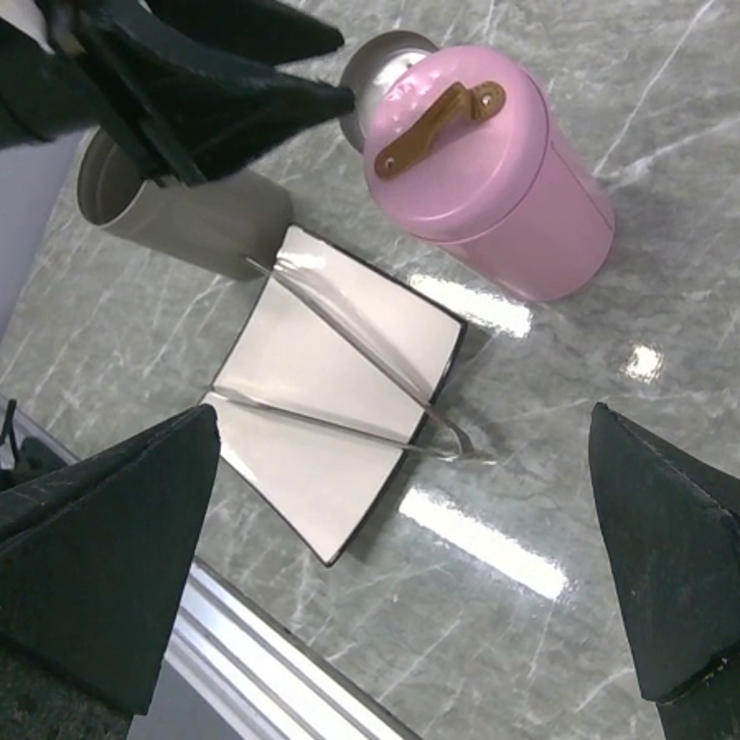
> How wide is the pink lid at (482, 167), for grasping purposes in mm? Roughly is fine. Leave out the unit.
103
> Depth estimate for the plate at (320, 477), please. (Unit: mm) Roughly is fine. Leave out the unit.
524
> What's the camera's distance to the pink lid at (482, 167) in mm? Roughly is fine. Leave out the unit.
329
